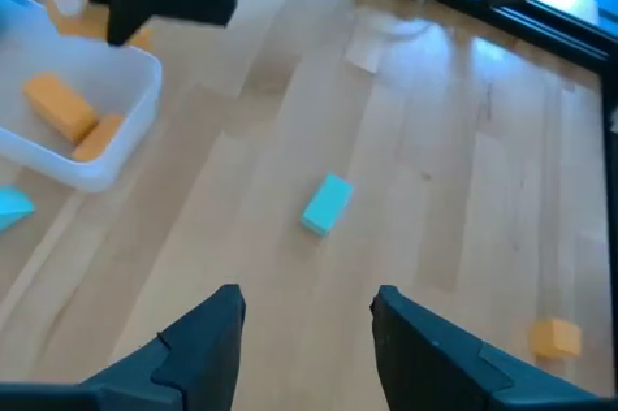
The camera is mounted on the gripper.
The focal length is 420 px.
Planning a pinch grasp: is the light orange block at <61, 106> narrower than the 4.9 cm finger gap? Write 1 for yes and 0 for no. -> 1
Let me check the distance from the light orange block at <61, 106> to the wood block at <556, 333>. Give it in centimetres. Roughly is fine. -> about 51 cm
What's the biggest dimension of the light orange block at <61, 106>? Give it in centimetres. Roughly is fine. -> about 7 cm
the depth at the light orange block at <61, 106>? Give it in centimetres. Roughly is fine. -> about 38 cm
